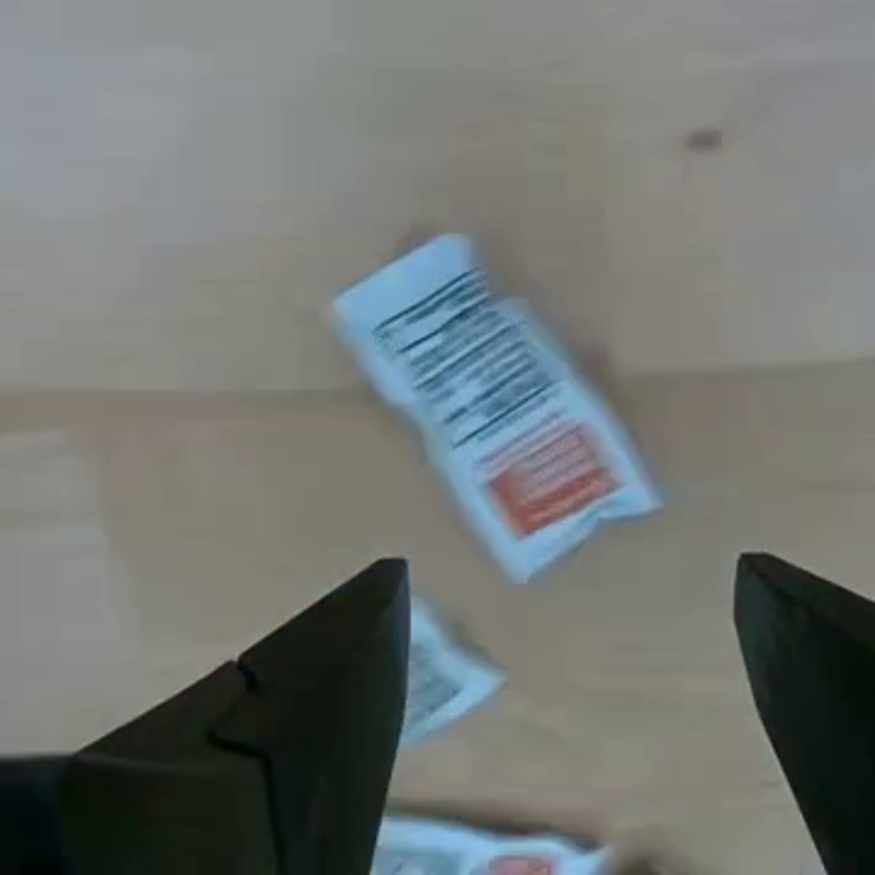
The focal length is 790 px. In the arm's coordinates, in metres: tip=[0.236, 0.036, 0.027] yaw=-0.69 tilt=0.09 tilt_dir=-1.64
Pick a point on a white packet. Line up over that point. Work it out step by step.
White packet: at (494, 404)
Spot straight below the gripper: (543, 480)
Offset right in the picture ≈ -0.008 m
Offset up in the picture ≈ 0.014 m
Picture right, in the arm's axes = (cos(yaw), sin(yaw)) = (cos(-0.69), sin(-0.69)) = (0.771, -0.637)
Picture up, in the arm's axes = (-sin(yaw), cos(yaw)) = (0.637, 0.771)
Move = offset right × picture right + offset up × picture up = -0.008 × (0.771, -0.637) + 0.014 × (0.637, 0.771) = (0.003, 0.016) m
New position = tip + move = (0.236, 0.036) + (0.003, 0.016) = (0.239, 0.052) m
Distance to move = √(0.003² + 0.016²) = 0.016 m
Already lined up (within 0.02 m)? 0.016 < 0.02, so yes
